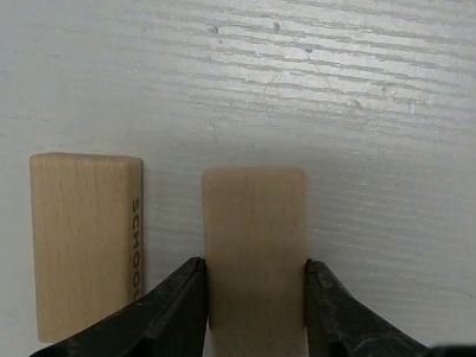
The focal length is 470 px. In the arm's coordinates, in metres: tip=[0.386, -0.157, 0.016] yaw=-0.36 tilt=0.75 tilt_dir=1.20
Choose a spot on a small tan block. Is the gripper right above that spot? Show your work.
Small tan block: at (254, 205)
Spot straight below the gripper: (256, 271)
Gap right in the image ≈ 0.000 m
Gap up in the image ≈ 0.022 m
Image right, in the arm's axes = (cos(yaw), sin(yaw)) = (cos(-0.36), sin(-0.36)) = (0.936, -0.352)
Image up, in the arm's axes = (-sin(yaw), cos(yaw)) = (0.352, 0.936)
Move = gap right * image right + gap up * image up = 0.000 * (0.936, -0.352) + 0.022 * (0.352, 0.936) = (0.008, 0.021) m
Target = tip + move = (0.386, -0.157) + (0.008, 0.021) = (0.394, -0.136) m
Distance to move = sqrt(0.008^2 + 0.021^2) = 0.022 m
Lined up (within 0.02 m)? 0.022 >= 0.02, so no
